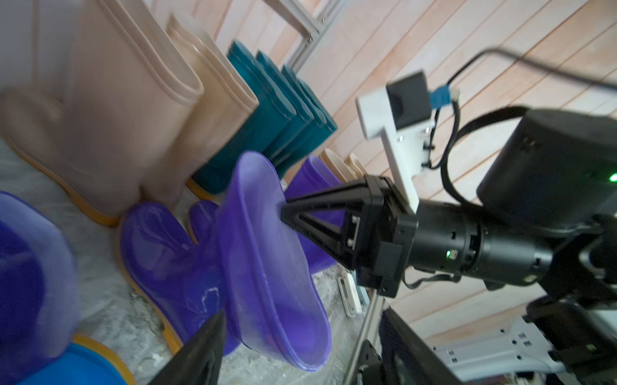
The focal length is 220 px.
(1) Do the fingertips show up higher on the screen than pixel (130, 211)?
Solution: no
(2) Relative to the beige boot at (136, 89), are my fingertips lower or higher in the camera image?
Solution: lower
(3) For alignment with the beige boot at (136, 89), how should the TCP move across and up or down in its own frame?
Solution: left by 16.1 centimeters and up by 8.1 centimeters
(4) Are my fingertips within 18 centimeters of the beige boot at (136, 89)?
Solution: no
